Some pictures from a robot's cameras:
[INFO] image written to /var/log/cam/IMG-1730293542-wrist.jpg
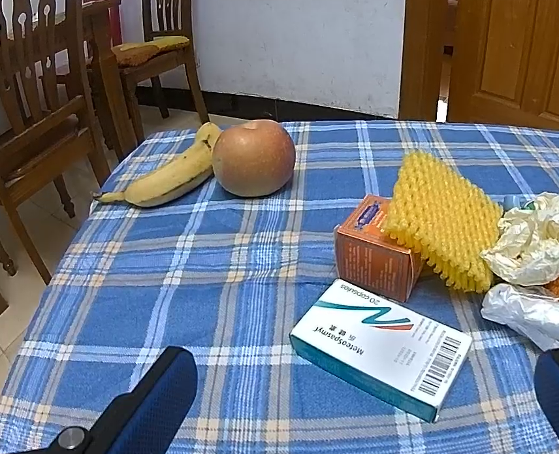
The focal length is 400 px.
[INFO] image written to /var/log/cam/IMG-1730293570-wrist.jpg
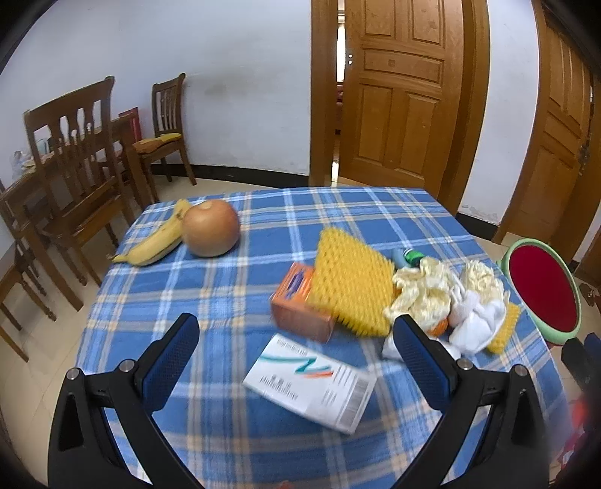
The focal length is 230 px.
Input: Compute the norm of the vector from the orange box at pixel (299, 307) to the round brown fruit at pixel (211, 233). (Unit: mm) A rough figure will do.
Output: Around 134 millimetres
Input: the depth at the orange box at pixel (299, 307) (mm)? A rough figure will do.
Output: Around 171 millimetres
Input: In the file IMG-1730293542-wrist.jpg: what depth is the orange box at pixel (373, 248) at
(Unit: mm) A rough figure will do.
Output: Around 232 millimetres
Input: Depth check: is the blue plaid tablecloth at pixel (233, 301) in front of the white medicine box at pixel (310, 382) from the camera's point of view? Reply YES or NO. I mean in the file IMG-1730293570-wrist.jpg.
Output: NO
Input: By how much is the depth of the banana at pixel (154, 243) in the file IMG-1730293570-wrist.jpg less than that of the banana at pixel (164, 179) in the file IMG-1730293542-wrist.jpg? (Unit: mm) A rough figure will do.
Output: 103 millimetres
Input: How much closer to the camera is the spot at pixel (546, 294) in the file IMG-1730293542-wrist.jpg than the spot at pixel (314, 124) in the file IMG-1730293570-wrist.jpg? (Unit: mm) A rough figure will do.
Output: 1024 millimetres
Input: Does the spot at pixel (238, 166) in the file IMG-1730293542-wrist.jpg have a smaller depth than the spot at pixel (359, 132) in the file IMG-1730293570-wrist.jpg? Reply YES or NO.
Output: YES
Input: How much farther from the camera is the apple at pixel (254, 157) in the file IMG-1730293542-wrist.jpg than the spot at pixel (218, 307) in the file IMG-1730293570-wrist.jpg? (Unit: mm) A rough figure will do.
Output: 108 millimetres
